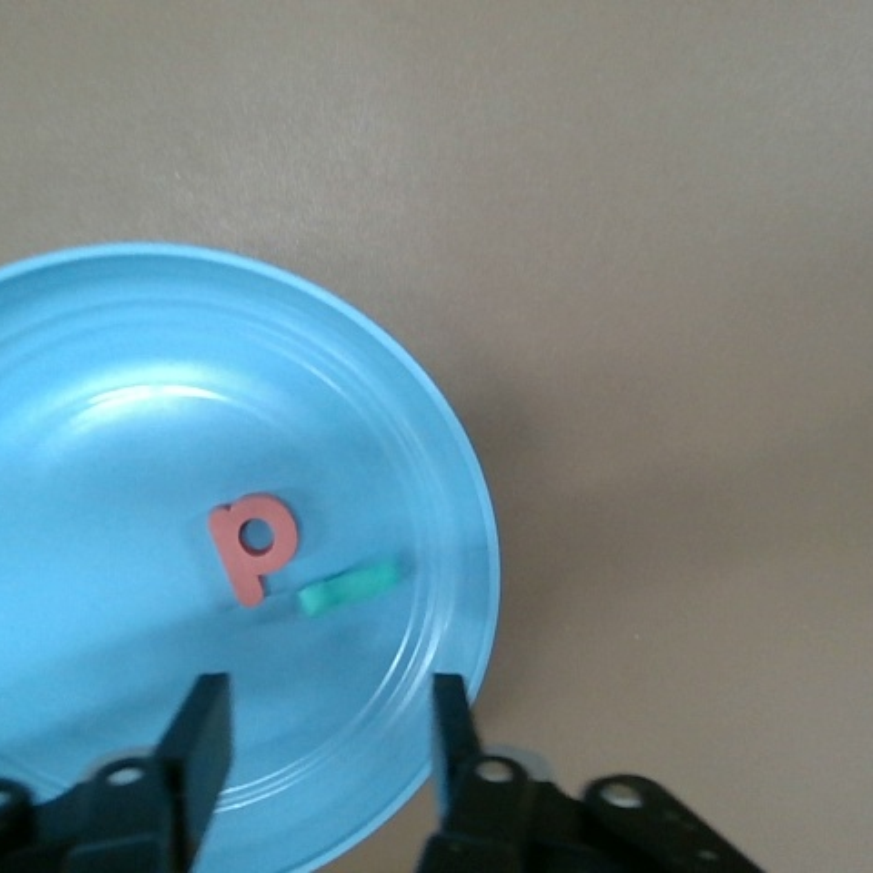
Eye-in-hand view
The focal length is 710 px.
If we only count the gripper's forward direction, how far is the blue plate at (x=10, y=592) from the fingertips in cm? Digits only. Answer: 4.8
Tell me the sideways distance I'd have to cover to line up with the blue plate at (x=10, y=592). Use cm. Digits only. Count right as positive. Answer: -9.9
